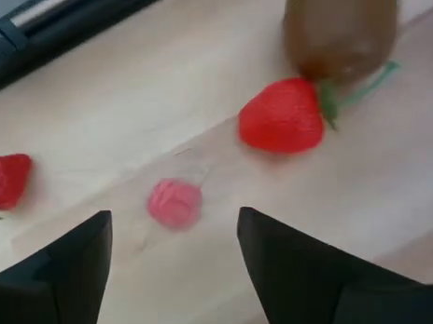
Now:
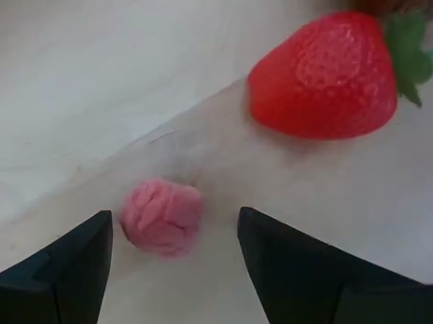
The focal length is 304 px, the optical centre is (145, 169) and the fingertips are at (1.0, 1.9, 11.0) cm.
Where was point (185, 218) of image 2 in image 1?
[190, 199]
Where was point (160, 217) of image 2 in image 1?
[173, 197]
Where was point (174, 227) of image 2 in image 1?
[182, 204]
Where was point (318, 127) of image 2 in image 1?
[279, 144]
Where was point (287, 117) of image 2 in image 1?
[261, 138]
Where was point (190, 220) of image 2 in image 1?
[193, 200]
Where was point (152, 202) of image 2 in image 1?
[168, 189]
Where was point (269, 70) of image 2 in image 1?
[250, 110]
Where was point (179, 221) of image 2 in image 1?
[185, 200]
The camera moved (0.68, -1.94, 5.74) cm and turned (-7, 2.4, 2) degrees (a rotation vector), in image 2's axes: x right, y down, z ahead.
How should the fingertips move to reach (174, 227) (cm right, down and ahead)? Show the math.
In image 1: (182, 204)
Lens distortion: small
Without the rotation = (182, 204) rotated by (7, -2.4, -2) degrees = (169, 166)
Shift in y = 166 - 227 = -61 px
Pixels from centre = 166 - 169 = -3 px
Depth = (focal length * move down - pixels from centre * move ahead) / shift = (304 * (-1.94) - (-3) * 5.74) / (-61) = (-589.76 - (-17.22)) / (-61) = -572.54 / (-61) = 9.4 cm
Right of the camera = (x - centre x) * depth / focal length = (174 - 145) * 9.4 / 304 = 0.9 cm
Down from the camera = (y - centre y) * depth / focal length = (227 - 169) * 9.4 / 304 = 1.8 cm
From the fingertips = (right, down, depth) - fingertips = (0.9, 1.8, 9.4) - (1.0, 1.9, 11.0) = (-0.1, -0.1, -1.6) cm
Is that point where the fingertips would close? yes
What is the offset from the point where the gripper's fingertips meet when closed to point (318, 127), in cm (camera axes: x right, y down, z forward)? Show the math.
In image 1: (279, 144)
Lens distortion: small
Without the rotation = (279, 144) rotated by (7, -2.4, -2) degrees = (265, 102)
Shift in x = 265 - 318 = -53 px
Pixels from centre = 265 - 145 = 120 px
Depth = (focal length * move right - pixels from centre * move ahead) / shift = (304 * 0.68 - 120 * 5.74) / (-53) = (206.72 - 688.8) / (-53) = -482.08 / (-53) = 9.1 cm
Right of the camera = (x - centre x) * depth / focal length = (318 - 145) * 9.1 / 304 = 5.2 cm
Down from the camera = (y - centre y) * depth / focal length = (127 - 169) * 9.1 / 304 = -1.3 cm
From the fingertips = (right, down, depth) - fingertips = (5.2, -1.3, 9.1) - (1.0, 1.9, 11.0) = (4.2, -3.2, -1.9) cm
Is that point where the fingertips would close? no
